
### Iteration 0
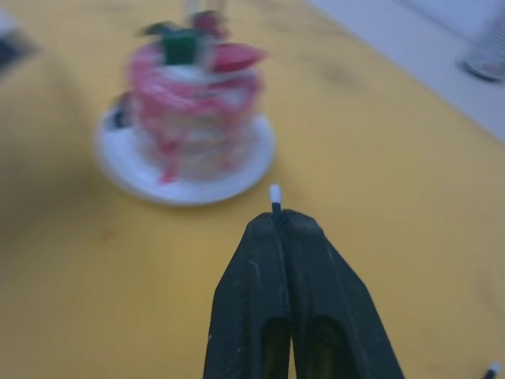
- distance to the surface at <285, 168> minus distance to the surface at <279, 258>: 159 mm
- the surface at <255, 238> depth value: 77 mm
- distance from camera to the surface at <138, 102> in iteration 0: 171 mm

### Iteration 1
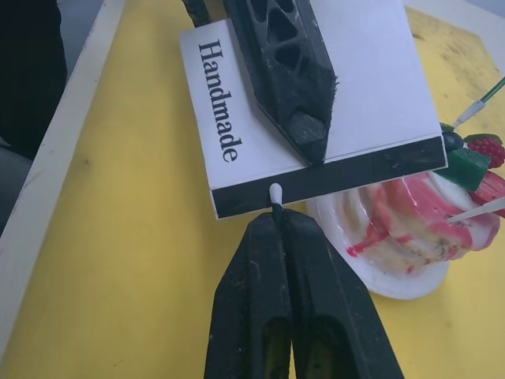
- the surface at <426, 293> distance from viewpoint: 196 mm
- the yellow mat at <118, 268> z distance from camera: 153 mm
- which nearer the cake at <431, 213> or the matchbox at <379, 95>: the matchbox
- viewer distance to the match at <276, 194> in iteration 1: 107 mm

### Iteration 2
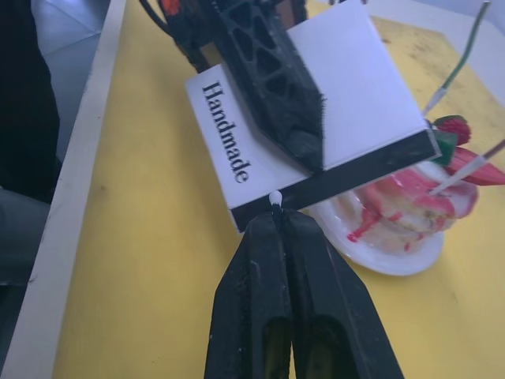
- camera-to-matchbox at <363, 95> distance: 116 mm
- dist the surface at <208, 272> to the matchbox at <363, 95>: 125 mm
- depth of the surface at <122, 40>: 278 mm
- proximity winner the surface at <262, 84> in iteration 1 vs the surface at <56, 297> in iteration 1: the surface at <262, 84> in iteration 1
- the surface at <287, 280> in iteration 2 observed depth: 70 mm
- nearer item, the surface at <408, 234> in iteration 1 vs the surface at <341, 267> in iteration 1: the surface at <341, 267> in iteration 1
